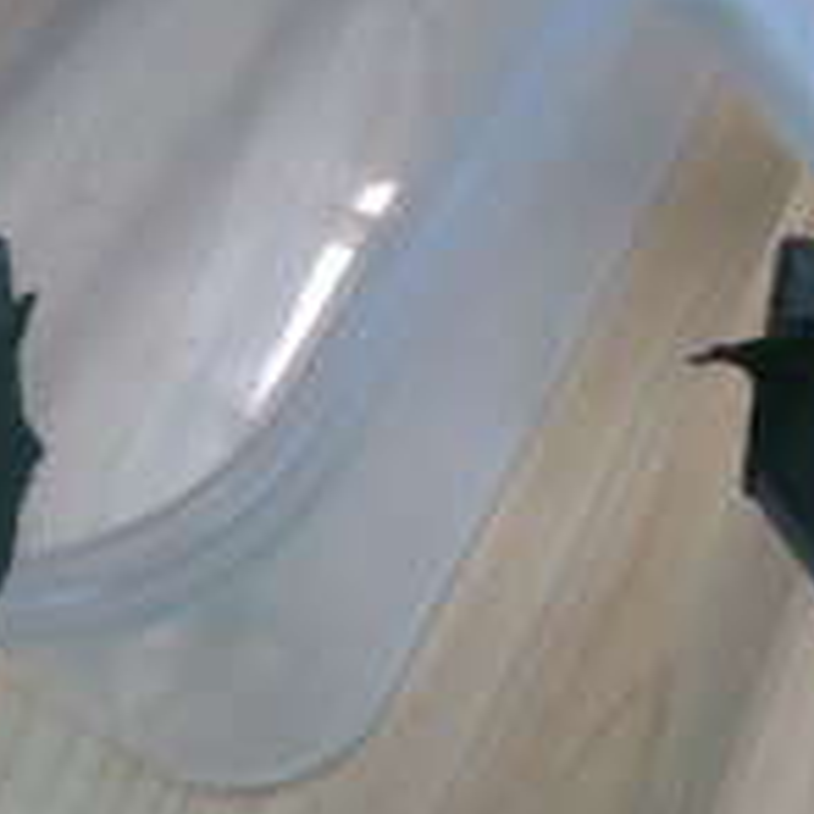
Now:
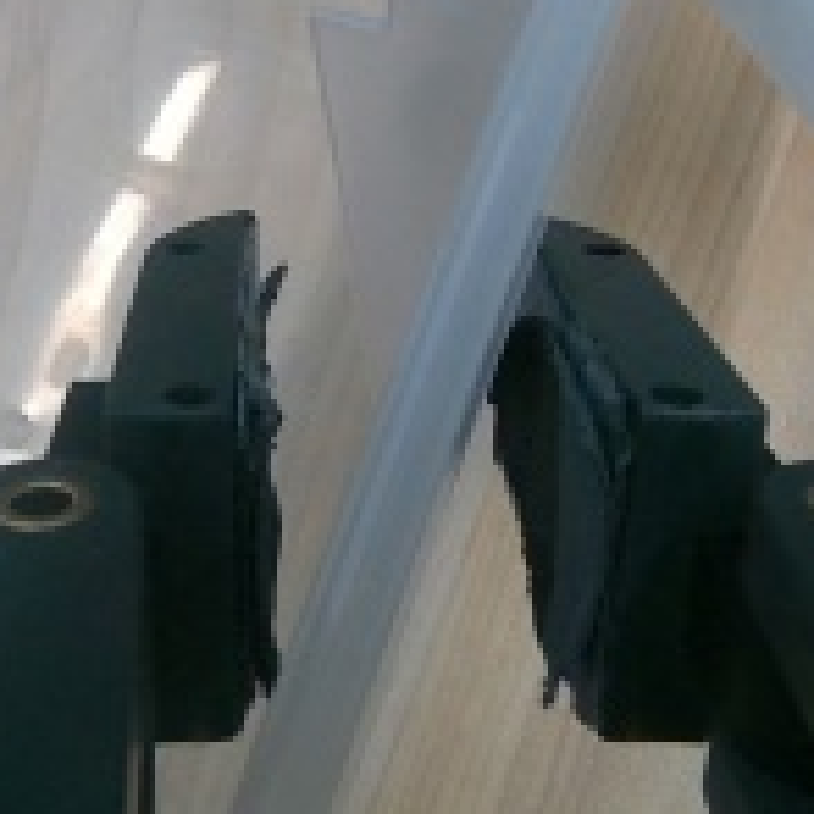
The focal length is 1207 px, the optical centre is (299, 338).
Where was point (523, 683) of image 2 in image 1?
[554, 559]
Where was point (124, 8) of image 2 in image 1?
[314, 67]
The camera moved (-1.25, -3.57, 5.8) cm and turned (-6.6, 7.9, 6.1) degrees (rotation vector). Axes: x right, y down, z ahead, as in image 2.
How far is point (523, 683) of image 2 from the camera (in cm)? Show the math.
In image 1: (554, 559)
Lens distortion: small
Without the rotation = (554, 559) rotated by (6.6, -7.9, -6.1) degrees = (396, 396)
Parallax in y = 396 − 683 = -287 px
Pixels from centre = 396 − 338 = 58 px
Depth = (focal length × move down − pixels from centre × move ahead) / parallax = (1207 × (-3.57) − 58 × 5.8) / (-287) = (-4308.99 − 336.4) / (-287) = -4645.39 / (-287) = 16.2 cm
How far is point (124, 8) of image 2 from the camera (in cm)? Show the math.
In image 1: (314, 67)
Lens distortion: small
Without the rotation = (314, 67) rotated by (6.6, -7.9, -6.1) degrees = (107, -78)
Parallax in y = -78 − 8 = -86 px
Pixels from centre = -78 − 338 = -416 px
Depth = (focal length × move down − pixels from centre × move ahead) / parallax = (1207 × (-3.57) − (-416) × 5.8) / (-86) = (-4308.99 − (-2412.8)) / (-86) = -1896.19 / (-86) = 22.0 cm
